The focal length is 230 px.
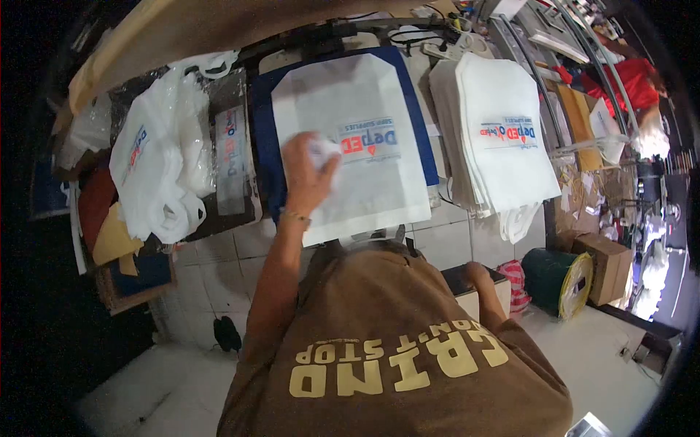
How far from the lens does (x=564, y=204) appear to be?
1.36 metres

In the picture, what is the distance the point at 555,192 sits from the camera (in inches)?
18.77

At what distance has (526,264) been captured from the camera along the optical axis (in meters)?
1.24

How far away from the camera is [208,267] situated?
126.7 cm

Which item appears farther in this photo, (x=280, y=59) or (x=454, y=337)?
(x=280, y=59)

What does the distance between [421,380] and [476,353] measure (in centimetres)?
7.2

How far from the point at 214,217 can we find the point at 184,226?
0.13 m

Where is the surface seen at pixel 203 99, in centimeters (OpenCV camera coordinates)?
(-51.3, -38.7, 50.9)

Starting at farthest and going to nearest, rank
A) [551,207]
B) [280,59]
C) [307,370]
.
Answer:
[551,207] > [280,59] > [307,370]

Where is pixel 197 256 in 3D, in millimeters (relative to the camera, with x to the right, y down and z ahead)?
(-1143, 257, 1230)

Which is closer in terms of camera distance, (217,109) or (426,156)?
(426,156)

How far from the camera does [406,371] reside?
19.0 cm

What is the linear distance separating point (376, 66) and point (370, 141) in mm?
195

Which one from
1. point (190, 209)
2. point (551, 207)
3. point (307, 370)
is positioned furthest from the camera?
point (551, 207)

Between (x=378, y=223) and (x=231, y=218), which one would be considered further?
(x=231, y=218)

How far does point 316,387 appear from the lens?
178 millimetres

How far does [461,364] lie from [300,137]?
0.42 meters

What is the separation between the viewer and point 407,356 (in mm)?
209

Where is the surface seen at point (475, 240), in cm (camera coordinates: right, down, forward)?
(75.9, 14.1, 136.8)

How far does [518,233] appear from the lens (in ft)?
1.85

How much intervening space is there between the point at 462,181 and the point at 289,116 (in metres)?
0.45

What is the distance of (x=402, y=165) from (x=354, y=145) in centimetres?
11.1

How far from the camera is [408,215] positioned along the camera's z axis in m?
0.47
